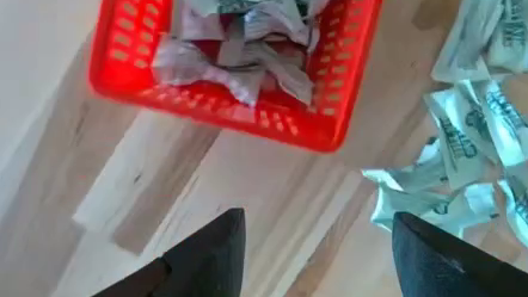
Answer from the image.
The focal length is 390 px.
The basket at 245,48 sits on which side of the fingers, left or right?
left
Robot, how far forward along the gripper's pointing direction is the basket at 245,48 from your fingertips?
11.9 cm
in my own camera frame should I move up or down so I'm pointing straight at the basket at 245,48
up
